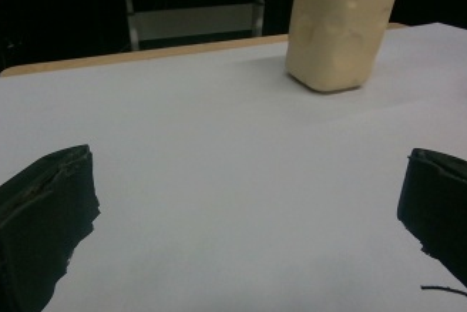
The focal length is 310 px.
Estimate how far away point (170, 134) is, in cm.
28.2
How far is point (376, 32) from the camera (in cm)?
32.4
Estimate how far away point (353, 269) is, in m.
0.17
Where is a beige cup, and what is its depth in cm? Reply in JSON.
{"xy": [342, 4], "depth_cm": 29.4}
